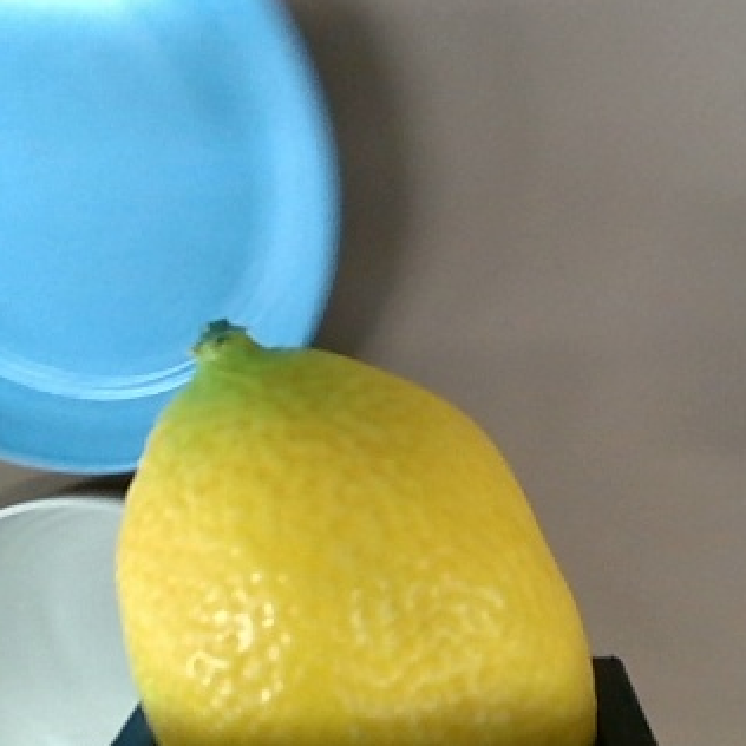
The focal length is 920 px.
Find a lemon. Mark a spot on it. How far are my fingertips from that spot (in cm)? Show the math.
Where the fingertips would meet: pixel (396, 690), depth: about 16.4 cm
Lemon: pixel (352, 624), depth: about 11.2 cm
Ahead = object depth - fingertip depth = 11.2 - 16.4 = -5.2 cm
Right of the fingertips: about -0.2 cm
Down from the fingertips: about -2.7 cm
Distance = sqrt(ahead^2 + right^2 + down^2) = sqrt((-5.2)^2 + (-0.2)^2 + (-2.7)^2) = 5.9 cm
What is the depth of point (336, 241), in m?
0.276
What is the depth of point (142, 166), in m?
0.264
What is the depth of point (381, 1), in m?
0.242
